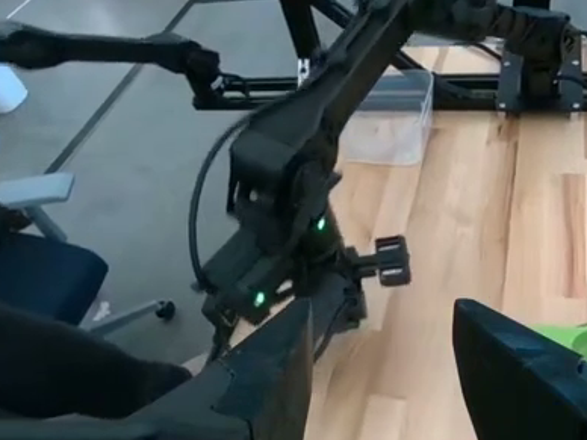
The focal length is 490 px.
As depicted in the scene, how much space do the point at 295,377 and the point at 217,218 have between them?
6.340ft

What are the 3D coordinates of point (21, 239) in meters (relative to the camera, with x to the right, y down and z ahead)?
(-0.791, 0.059, 1.513)

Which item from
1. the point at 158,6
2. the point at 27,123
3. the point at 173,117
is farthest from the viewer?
the point at 158,6

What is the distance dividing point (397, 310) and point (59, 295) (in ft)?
3.383

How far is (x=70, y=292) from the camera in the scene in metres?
1.335

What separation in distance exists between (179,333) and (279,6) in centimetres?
222.6

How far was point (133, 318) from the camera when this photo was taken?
1679 mm

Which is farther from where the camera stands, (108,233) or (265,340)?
(108,233)

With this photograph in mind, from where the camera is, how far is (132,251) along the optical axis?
2.061m

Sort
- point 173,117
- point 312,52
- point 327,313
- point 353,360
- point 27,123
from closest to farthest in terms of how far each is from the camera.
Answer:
point 327,313 < point 353,360 < point 312,52 < point 173,117 < point 27,123

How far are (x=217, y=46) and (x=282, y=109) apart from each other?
281.0 centimetres

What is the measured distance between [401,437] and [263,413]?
19.97 inches

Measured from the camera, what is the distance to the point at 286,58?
2721mm

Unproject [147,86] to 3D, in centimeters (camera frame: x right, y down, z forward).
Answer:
(-81.1, -74.8, 286.8)

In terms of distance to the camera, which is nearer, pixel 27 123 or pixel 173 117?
pixel 173 117

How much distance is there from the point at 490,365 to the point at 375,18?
1.256ft

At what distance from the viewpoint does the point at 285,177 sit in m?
0.370

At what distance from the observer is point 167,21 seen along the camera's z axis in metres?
3.337

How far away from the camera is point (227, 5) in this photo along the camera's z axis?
3.299 meters

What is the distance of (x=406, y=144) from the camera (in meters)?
0.749

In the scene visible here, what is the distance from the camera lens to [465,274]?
608 mm

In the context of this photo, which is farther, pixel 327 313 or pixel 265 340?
pixel 327 313

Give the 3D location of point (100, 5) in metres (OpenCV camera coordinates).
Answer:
(-1.409, -1.584, 3.798)
